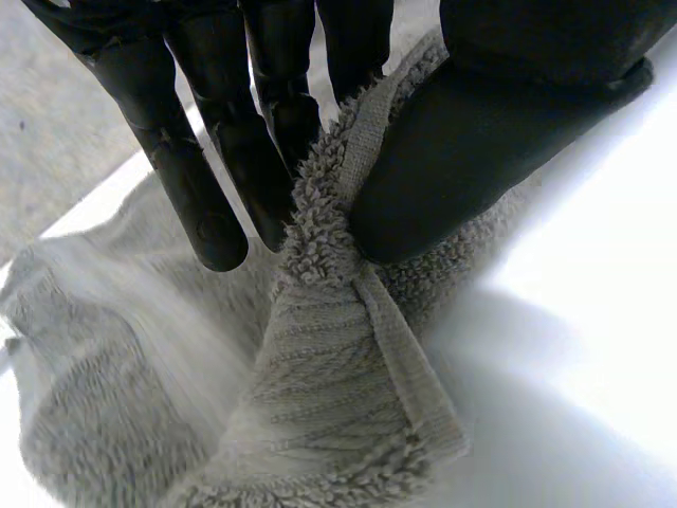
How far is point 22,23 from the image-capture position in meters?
0.455

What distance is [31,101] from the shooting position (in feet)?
1.557

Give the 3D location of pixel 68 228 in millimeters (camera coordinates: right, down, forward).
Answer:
(-314, -34, 476)

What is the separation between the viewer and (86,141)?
0.517 meters

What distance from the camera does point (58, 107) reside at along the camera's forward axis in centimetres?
49.1

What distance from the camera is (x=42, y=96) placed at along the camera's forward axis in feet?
1.574

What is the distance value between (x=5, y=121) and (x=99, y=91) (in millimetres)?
106

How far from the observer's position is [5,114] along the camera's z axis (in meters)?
0.464

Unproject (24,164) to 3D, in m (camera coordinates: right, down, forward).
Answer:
(-0.371, -0.110, 0.485)

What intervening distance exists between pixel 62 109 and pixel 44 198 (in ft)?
0.360

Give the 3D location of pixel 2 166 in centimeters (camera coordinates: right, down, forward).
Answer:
(-38.7, -10.4, 47.3)

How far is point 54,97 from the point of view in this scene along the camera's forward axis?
48.7 cm

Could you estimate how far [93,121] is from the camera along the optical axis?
51.6cm

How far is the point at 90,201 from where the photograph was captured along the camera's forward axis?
0.507 meters
